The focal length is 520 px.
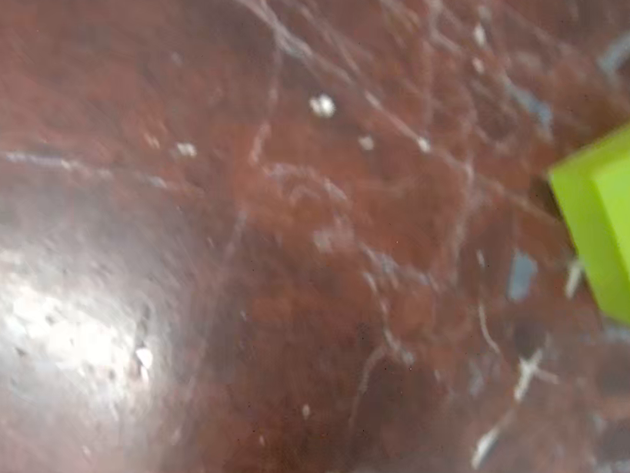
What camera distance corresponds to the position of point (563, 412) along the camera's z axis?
11.3 cm

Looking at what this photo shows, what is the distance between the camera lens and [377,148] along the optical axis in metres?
0.10

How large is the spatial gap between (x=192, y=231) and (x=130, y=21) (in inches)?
1.43

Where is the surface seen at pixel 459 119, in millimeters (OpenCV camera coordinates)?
(26, -20, 101)

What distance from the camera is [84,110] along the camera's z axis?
0.10 meters

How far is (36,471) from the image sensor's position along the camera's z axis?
10.6 centimetres

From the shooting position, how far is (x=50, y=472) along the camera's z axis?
10.7 centimetres

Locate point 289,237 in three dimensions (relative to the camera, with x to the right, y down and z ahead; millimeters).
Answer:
(-6, 1, 102)

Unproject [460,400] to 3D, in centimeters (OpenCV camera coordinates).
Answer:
(3.0, 3.3, 11.1)

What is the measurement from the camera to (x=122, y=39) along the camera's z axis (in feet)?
0.31

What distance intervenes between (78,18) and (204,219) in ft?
0.13

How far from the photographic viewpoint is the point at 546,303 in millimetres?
109

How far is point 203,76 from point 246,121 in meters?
0.01

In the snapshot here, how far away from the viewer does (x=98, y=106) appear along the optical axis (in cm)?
9.6

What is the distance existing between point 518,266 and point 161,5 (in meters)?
0.08

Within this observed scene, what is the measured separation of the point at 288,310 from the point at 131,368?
1.38 inches

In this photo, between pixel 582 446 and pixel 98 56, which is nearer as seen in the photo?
pixel 98 56

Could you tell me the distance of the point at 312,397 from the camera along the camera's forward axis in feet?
0.35

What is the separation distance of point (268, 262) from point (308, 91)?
3.1 centimetres
